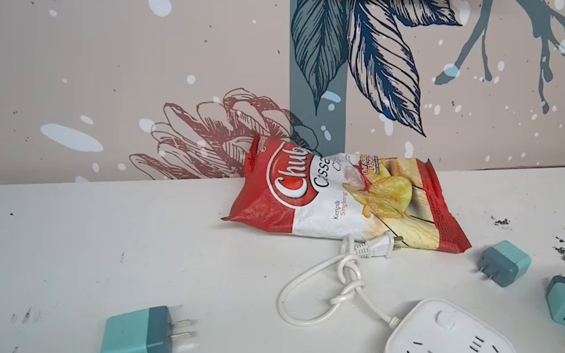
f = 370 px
- Depth to the point at [62, 144], please.
- 55.4 centimetres.
- the depth at the point at [187, 217]?
- 48.6 centimetres.
- From the camera's point of view, is the point at [305, 24] more than 80 centimetres away? (Y/N)
- N.
- Can you estimate how far the point at [187, 217] is from the point at [305, 24]?
- 28.0 centimetres.
- For this image, determine the depth of the point at [39, 144].
- 55.2 centimetres.
- What distance separates the point at [339, 21] from the camera?
- 51.8 centimetres.
- How far from the camera would you say the point at [555, 271] is?
- 38.9 centimetres.
- What's the camera's distance to the point at [430, 9]?
- 51.8 centimetres.
